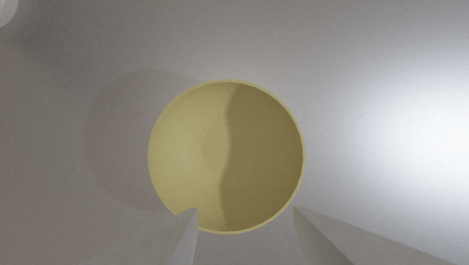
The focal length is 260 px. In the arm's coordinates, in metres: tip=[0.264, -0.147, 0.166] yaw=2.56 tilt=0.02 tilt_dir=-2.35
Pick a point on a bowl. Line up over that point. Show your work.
Bowl: at (227, 155)
Spot straight below the gripper: (236, 148)
Gap right in the image ~ -0.012 m
Gap up in the image ~ -0.009 m
Image right, in the arm's axes = (cos(yaw), sin(yaw)) = (cos(2.56), sin(2.56)) = (-0.836, 0.549)
Image up, in the arm's axes = (-sin(yaw), cos(yaw)) = (-0.549, -0.836)
Move = gap right * image right + gap up * image up = -0.012 * (-0.836, 0.549) + (-0.009) * (-0.549, -0.836) = (0.015, 0.001) m
Target = tip + move = (0.264, -0.147) + (0.015, 0.001) = (0.279, -0.146) m
Length of the move = sqrt(0.015**2 + 0.001**2) = 0.015 m
Lined up already (within 0.02 m)? 0.015 < 0.02, so yes
